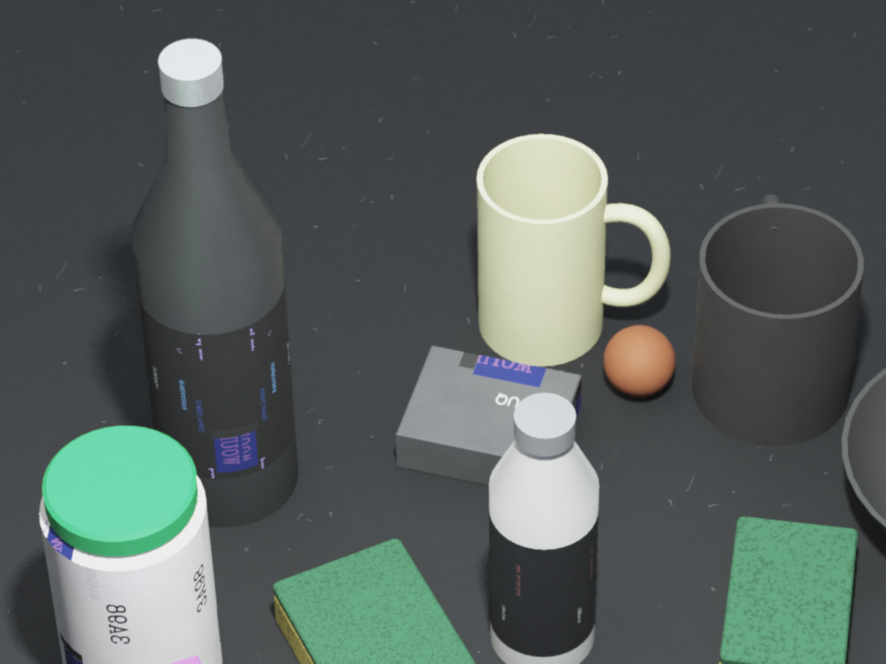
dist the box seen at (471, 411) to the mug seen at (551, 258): 0.1 metres
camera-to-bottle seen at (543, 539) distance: 1.6 metres
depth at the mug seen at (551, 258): 1.8 metres
